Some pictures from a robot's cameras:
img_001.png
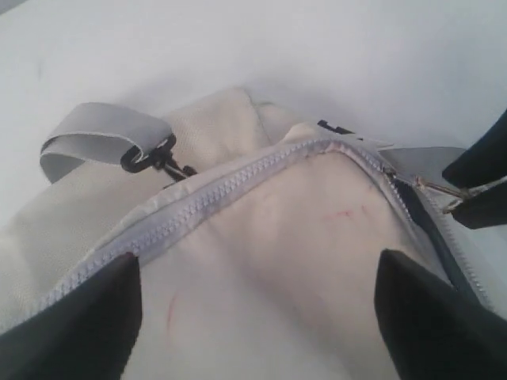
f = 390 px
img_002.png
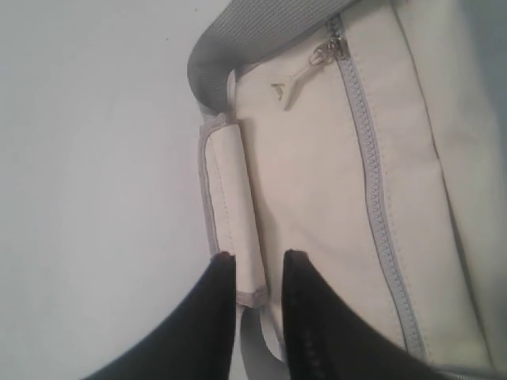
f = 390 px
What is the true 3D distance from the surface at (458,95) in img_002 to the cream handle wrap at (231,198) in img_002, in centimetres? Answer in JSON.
{"estimate_cm": 14.2}

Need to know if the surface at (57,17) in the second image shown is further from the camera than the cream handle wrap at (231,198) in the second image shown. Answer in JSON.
{"estimate": true}

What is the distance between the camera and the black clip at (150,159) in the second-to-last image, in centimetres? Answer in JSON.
{"estimate_cm": 26.0}

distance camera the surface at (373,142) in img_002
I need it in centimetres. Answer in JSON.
{"estimate_cm": 21.0}

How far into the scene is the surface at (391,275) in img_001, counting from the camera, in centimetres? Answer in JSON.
{"estimate_cm": 11.1}

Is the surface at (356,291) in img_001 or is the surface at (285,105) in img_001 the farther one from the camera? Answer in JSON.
{"estimate": "surface at (285,105) in img_001"}

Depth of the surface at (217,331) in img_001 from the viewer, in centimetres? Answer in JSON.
{"estimate_cm": 21.1}

